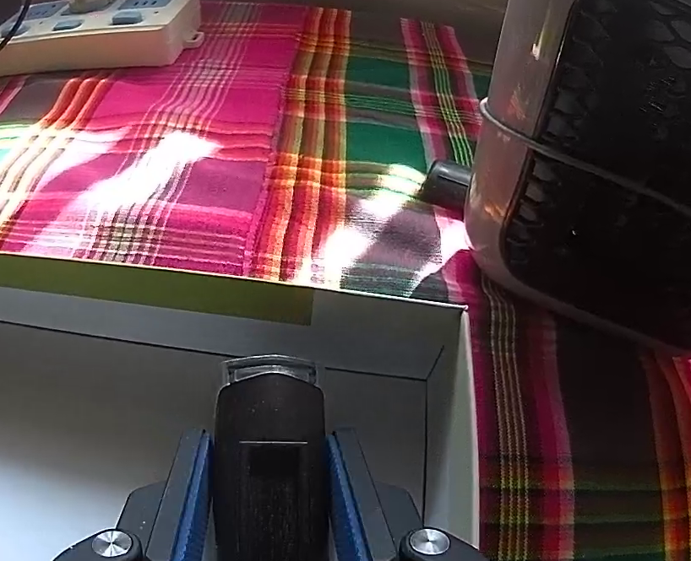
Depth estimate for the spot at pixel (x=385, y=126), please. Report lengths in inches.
I'd estimate 9.6 inches.

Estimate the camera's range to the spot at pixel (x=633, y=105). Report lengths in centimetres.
Maybe 11.3 centimetres.

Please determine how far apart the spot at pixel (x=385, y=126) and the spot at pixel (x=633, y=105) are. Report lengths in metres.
Straight line: 0.145 metres.

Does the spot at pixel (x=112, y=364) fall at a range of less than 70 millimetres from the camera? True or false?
False

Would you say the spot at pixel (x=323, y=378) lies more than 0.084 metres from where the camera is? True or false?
True

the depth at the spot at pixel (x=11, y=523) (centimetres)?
10.5 centimetres from the camera.

